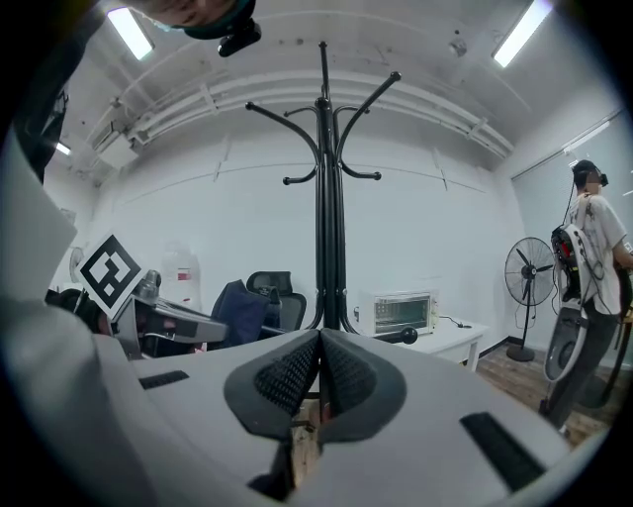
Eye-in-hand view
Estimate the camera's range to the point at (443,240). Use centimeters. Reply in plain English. From where the picture was taken, the point at (443,240) is about 126.0 cm away.
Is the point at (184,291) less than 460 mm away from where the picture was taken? No
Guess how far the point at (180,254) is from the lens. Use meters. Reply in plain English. The point at (180,254) appears at a camera distance of 1.030 m.
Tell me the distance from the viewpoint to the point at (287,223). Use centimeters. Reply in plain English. From where the picture was taken, the point at (287,223) is about 126.4 cm away.
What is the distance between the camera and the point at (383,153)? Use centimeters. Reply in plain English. The point at (383,153) appears at a camera distance of 139.0 cm.
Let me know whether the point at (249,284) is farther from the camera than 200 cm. No
